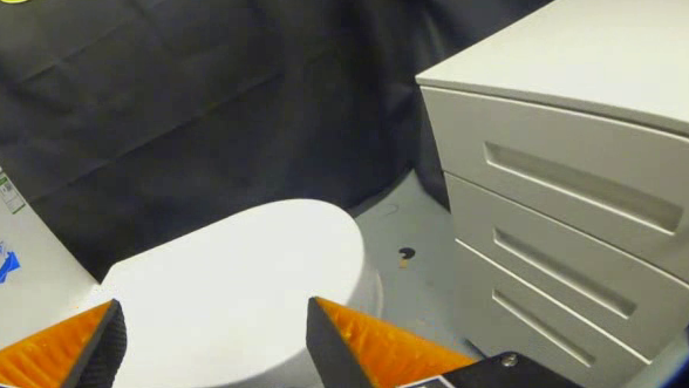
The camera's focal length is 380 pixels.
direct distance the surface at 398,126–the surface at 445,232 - 0.462 meters
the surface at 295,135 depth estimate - 1.141 meters
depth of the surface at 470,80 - 0.290 meters
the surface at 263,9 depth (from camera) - 0.980 meters
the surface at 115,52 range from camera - 0.871 meters
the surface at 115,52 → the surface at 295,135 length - 0.613 meters
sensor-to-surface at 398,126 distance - 1.286 meters
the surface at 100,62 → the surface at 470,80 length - 1.027 meters
